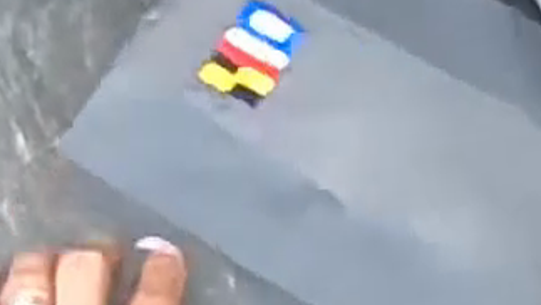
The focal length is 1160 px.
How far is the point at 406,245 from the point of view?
1.674 ft

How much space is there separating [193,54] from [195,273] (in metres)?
0.103

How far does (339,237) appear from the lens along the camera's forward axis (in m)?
0.514

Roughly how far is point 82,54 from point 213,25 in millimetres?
62

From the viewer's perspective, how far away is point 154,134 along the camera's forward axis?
1.712 feet

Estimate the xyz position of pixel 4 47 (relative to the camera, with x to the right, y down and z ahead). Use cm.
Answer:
(-12.4, -4.9, 54.4)

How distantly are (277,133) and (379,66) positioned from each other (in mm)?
58

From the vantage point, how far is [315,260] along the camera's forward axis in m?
0.509

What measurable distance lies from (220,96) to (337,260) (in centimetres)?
9.3

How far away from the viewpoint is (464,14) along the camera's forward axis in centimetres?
54.5

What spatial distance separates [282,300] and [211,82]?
10.7 centimetres

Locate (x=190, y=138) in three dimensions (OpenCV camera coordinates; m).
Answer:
(-0.036, -0.006, 0.524)

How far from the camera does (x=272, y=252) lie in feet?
1.670

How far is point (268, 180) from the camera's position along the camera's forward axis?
1.716 ft

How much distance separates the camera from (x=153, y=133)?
522 millimetres

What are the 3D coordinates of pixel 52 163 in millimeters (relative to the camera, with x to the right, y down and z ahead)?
(-97, 5, 521)

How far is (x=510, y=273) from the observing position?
49.8cm

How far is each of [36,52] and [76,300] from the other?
6.04 inches
